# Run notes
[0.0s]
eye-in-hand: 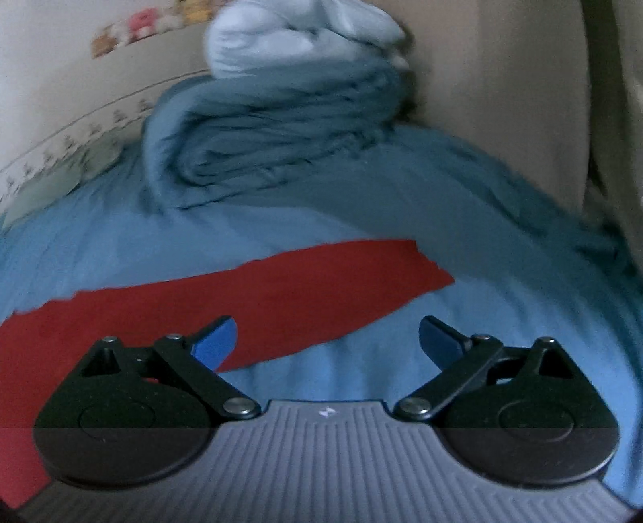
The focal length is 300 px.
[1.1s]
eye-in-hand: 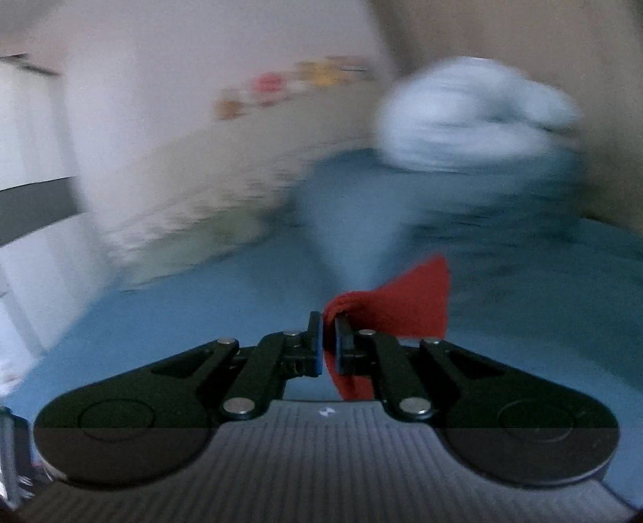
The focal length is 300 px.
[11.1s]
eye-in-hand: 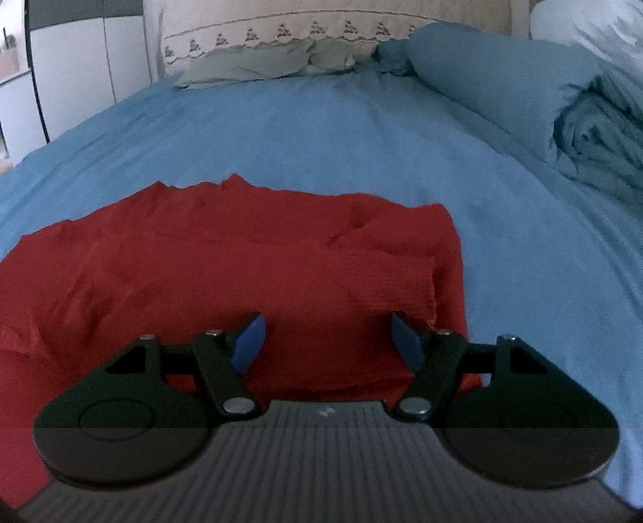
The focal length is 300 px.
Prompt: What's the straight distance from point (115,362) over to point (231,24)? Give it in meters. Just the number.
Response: 1.463

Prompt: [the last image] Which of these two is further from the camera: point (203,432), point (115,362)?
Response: point (115,362)

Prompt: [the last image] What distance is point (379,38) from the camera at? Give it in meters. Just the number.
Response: 1.000

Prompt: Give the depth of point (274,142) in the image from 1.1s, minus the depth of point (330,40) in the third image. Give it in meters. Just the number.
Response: 0.341

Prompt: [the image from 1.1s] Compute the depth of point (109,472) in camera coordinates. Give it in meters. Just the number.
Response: 0.034

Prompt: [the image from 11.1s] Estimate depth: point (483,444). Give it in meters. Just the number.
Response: 0.046

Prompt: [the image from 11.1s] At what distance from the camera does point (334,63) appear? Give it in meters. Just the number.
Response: 1.057

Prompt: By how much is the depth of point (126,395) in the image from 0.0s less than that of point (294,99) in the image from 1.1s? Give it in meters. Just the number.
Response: 1.281

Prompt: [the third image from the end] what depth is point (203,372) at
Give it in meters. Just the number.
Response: 0.073

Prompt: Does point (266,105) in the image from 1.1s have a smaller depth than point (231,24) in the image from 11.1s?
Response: no

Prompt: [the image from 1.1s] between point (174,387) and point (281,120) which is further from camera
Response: point (281,120)

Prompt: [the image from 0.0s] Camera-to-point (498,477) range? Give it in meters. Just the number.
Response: 0.037

